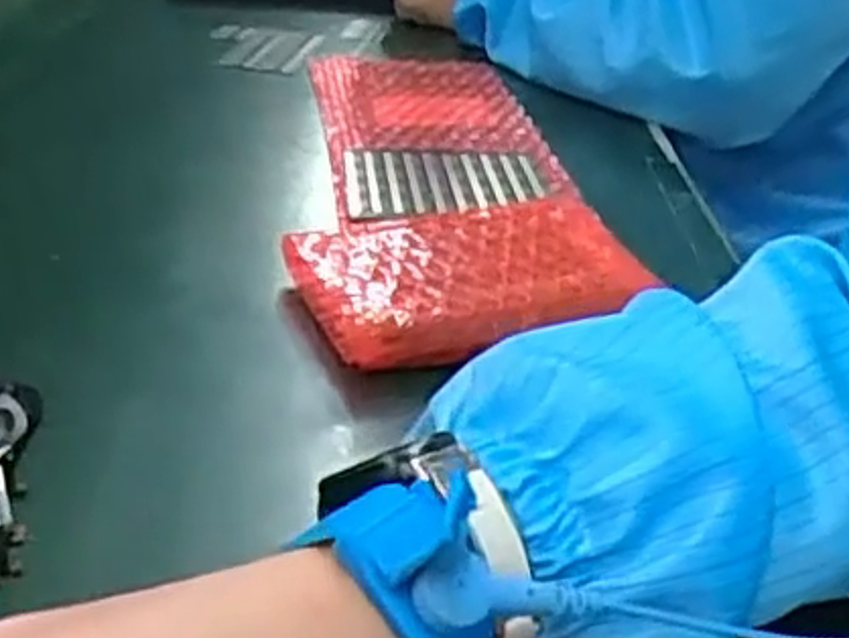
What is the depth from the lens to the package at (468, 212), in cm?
59.3
